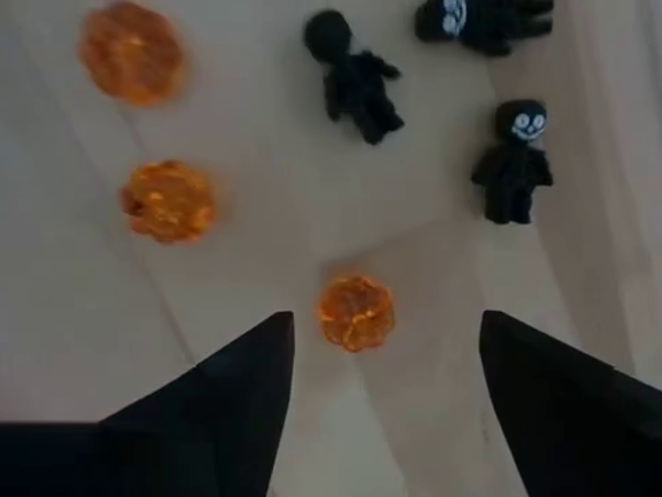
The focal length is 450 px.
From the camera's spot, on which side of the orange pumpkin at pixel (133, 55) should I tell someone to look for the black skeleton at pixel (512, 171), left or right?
right

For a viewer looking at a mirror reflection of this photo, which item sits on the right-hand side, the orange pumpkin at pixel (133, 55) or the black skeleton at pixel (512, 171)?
the orange pumpkin

